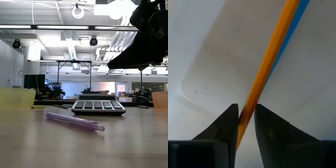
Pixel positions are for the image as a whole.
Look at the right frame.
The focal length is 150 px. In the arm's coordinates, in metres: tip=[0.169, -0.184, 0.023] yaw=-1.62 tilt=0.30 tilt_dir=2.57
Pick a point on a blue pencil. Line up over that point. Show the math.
Blue pencil: at (292, 24)
Spot straight below the gripper: (248, 111)
Offset right in the picture ≈ 0.024 m
Offset up in the picture ≈ 0.053 m
Picture right, in the arm's axes = (cos(yaw), sin(yaw)) = (cos(-1.62), sin(-1.62)) = (-0.049, -0.999)
Picture up, in the arm's axes = (-sin(yaw), cos(yaw)) = (0.999, -0.049)
Move = offset right × picture right + offset up × picture up = 0.024 × (-0.049, -0.999) + 0.053 × (0.999, -0.049) = (0.052, -0.027) m
Target = tip + move = (0.169, -0.184) + (0.052, -0.027) = (0.221, -0.211) m
Distance to move = √(0.052² + (-0.027)²) = 0.059 m
Lined up already (within 0.02 m)? 0.059 ≥ 0.02, so no
